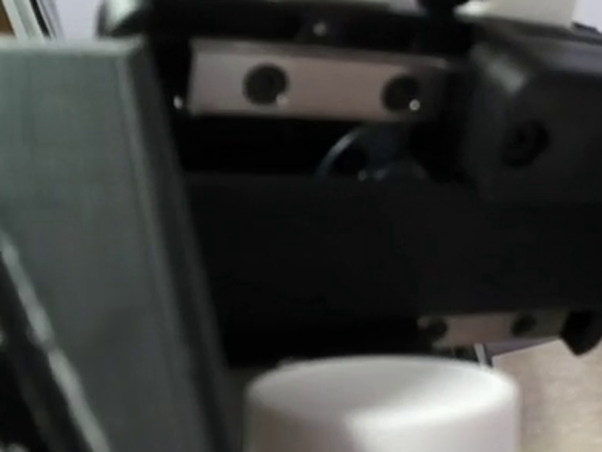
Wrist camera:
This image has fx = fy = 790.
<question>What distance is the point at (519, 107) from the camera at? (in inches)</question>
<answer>About 3.8 in.</answer>
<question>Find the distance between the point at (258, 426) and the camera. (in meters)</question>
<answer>About 0.075 m.</answer>
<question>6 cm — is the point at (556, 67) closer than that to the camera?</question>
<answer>No.</answer>
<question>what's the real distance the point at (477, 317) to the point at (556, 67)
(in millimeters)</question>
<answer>About 54 mm.</answer>
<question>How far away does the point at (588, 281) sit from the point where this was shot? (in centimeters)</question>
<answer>About 13.0 cm.</answer>
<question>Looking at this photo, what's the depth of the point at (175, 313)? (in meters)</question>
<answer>About 0.059 m.</answer>
